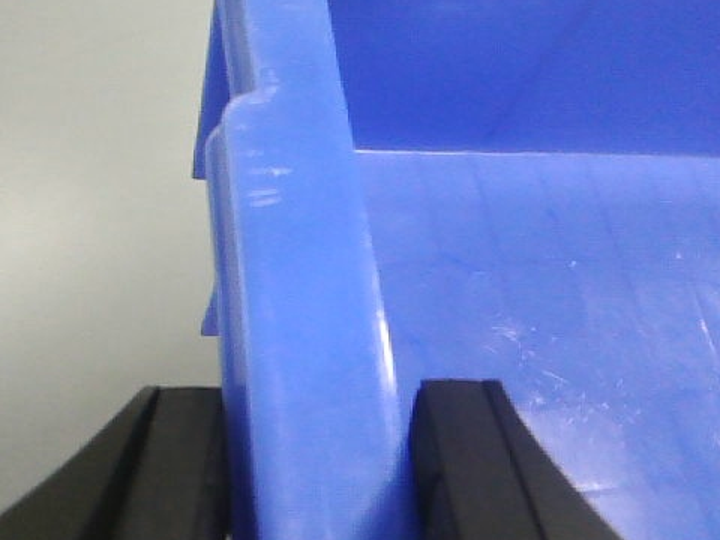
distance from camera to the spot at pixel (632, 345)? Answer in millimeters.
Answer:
approx. 325 mm
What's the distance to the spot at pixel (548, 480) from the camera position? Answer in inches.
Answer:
approx. 3.5 in
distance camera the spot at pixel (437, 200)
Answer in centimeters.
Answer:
approx. 33.9 cm
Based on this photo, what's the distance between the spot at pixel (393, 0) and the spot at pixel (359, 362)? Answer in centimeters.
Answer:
approx. 16.3 cm
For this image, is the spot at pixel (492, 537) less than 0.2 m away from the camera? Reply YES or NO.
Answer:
YES
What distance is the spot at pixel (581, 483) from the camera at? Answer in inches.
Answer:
approx. 12.7 in
